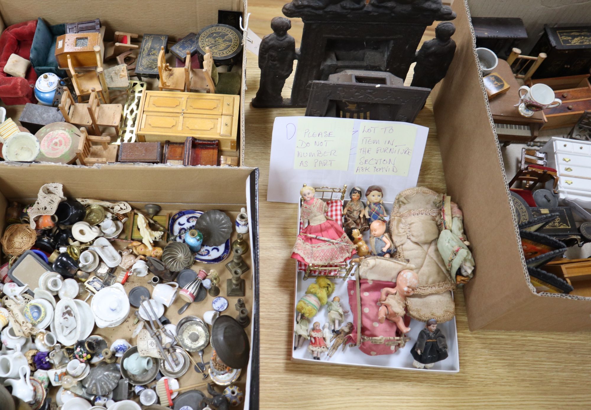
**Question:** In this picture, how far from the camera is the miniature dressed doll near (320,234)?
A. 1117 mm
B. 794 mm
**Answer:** B

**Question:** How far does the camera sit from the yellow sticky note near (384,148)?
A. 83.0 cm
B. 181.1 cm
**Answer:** A

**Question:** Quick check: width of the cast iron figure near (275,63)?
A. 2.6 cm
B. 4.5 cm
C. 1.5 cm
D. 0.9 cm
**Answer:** B

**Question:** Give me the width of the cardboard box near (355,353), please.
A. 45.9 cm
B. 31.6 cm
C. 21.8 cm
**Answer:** C

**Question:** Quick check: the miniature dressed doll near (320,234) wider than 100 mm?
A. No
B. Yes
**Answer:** A

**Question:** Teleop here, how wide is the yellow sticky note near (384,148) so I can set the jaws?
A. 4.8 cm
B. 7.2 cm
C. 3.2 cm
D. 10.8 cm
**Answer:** B

